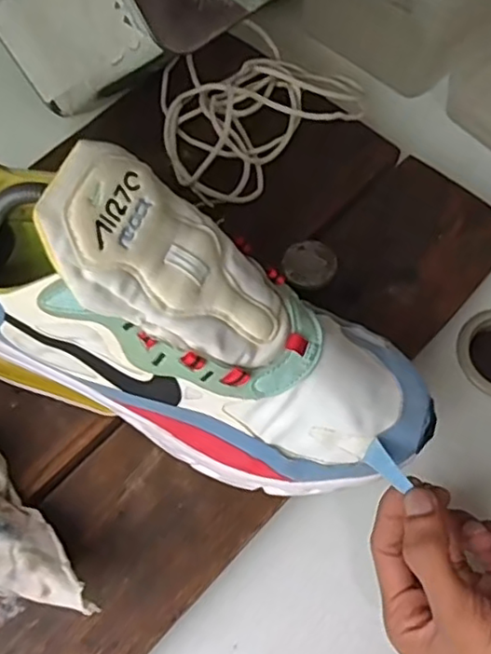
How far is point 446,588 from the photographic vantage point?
0.27 meters

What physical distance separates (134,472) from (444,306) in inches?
8.61

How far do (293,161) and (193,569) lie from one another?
278 millimetres

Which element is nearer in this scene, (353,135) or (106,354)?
(106,354)

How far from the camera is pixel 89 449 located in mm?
349

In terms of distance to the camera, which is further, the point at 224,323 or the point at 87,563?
the point at 87,563

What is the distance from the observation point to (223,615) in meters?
0.36

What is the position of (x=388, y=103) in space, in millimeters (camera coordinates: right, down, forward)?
(121, -189, 531)

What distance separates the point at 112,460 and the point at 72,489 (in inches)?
1.05

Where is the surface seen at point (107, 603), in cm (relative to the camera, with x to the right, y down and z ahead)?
(-7.1, 14.3, 31.0)

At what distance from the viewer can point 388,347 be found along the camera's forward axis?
330mm

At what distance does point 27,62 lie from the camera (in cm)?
47.8

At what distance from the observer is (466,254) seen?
408mm

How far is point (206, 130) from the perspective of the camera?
1.438 ft

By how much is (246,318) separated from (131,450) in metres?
0.12

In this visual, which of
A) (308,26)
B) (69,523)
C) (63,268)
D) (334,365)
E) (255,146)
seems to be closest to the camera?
(63,268)

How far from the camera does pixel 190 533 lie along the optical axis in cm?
32.8

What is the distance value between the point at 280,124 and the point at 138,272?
0.25 m

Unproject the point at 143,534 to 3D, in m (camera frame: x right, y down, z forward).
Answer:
(-0.055, 0.112, 0.327)

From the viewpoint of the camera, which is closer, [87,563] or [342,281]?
[87,563]

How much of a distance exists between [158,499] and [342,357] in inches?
5.11

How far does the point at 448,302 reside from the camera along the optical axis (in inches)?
15.60

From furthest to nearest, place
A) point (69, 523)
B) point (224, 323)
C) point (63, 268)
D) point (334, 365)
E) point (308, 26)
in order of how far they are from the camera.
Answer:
point (308, 26) > point (69, 523) > point (334, 365) > point (224, 323) > point (63, 268)
